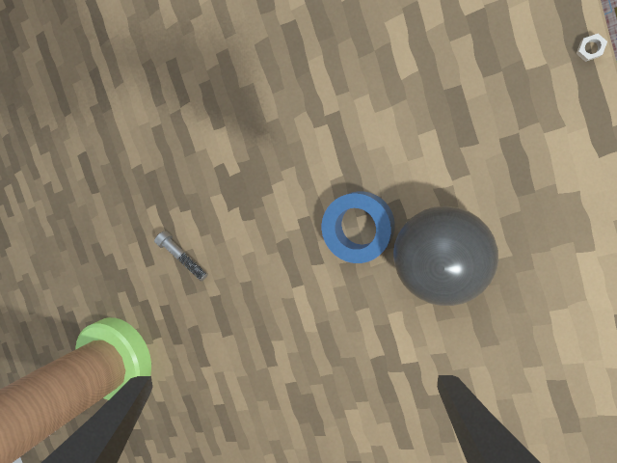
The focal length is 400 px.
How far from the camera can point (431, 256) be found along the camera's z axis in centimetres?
24.1

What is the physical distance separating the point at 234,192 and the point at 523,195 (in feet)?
0.75

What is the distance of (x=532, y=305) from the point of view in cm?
28.7

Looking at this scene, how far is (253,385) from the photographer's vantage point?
1.272 ft

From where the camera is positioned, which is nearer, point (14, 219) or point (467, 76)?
point (467, 76)

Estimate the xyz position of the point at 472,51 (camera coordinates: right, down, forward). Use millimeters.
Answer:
(112, -122, 272)

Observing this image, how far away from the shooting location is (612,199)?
259 millimetres

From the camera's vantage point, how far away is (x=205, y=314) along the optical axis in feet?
1.29

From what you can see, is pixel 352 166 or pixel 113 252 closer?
pixel 352 166

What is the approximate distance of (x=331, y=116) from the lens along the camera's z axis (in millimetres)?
314

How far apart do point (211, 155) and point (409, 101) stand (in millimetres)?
176

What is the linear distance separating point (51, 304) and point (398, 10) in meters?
0.48

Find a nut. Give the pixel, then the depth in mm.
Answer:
[595, 40], 244 mm

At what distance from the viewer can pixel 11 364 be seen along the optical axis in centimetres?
52.0

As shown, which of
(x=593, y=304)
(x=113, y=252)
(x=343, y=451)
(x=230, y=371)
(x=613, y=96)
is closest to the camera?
(x=613, y=96)

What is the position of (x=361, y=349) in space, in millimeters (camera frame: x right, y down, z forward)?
(45, 101, 341)

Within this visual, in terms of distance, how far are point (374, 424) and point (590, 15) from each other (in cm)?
33.9

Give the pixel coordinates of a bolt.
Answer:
[179, 255]

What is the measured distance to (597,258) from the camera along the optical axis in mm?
268

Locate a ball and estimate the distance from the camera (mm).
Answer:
(445, 256), 238 mm
